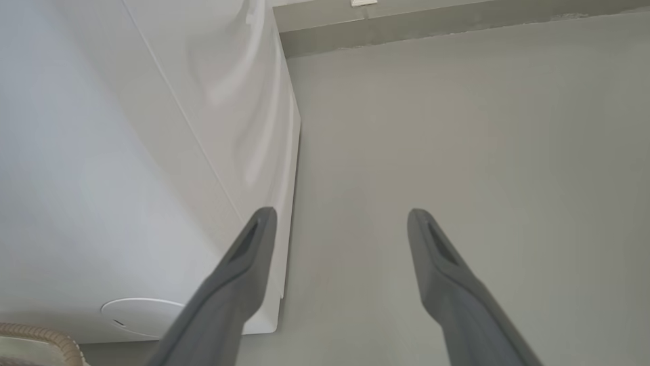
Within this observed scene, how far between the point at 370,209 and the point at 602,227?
317 millimetres

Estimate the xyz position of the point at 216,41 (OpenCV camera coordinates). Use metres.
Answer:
(-0.096, -0.124, 0.294)

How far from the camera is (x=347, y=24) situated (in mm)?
896

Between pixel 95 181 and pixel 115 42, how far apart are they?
0.277 ft

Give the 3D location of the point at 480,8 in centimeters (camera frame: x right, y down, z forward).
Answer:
(40.5, -45.7, 86.3)

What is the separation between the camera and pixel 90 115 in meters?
0.169

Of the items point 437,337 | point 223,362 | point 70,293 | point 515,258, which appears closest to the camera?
point 223,362

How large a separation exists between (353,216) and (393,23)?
628 millimetres

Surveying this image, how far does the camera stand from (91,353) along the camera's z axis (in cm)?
39.8

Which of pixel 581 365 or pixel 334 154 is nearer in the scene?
pixel 581 365

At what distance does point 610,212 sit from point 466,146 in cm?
22.9

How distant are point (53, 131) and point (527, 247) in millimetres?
495

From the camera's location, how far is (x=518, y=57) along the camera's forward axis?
0.766 metres

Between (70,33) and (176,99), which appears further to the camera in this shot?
(176,99)

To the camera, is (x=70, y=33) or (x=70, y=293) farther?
(x=70, y=293)

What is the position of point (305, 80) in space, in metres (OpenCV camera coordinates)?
(-0.052, -0.257, 0.844)

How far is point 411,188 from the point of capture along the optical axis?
0.536 metres

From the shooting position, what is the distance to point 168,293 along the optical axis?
30.1 centimetres

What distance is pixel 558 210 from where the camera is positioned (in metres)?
0.461

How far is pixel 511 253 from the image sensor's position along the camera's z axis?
0.426 m

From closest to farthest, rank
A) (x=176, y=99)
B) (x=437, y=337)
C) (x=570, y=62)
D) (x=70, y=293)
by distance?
(x=176, y=99) → (x=70, y=293) → (x=437, y=337) → (x=570, y=62)

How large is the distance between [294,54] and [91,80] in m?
0.854

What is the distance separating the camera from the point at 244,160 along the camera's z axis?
0.332 meters
